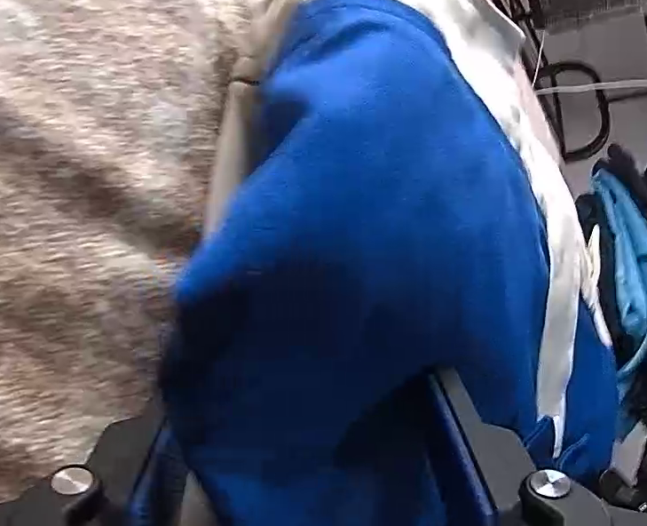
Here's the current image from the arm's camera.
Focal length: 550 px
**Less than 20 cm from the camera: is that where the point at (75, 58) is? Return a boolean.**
true

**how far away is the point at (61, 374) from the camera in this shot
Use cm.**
9.9 cm

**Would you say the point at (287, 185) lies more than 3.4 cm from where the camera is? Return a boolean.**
true

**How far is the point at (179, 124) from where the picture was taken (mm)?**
132 mm

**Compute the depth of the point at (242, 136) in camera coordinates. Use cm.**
14.0 cm

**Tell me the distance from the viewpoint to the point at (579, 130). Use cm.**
132.1 cm

